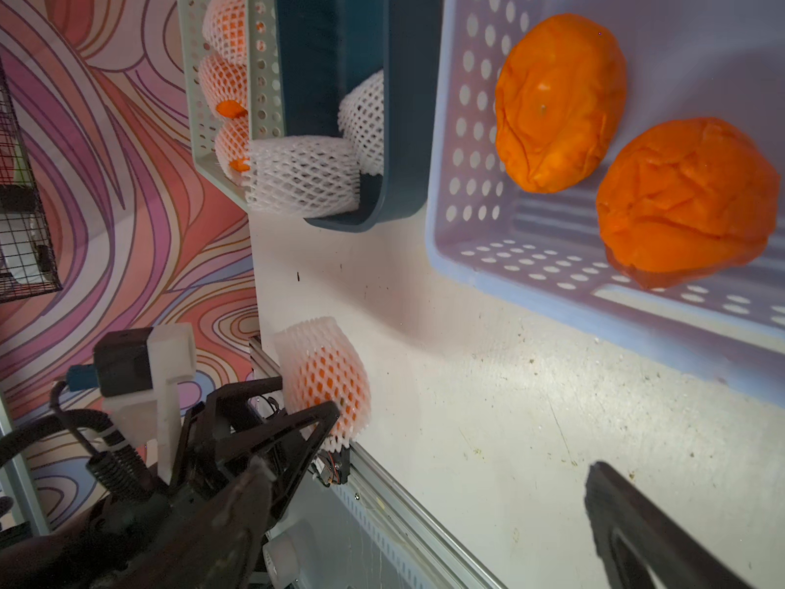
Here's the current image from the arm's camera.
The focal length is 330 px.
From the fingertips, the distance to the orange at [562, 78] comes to seventeen centimetres.
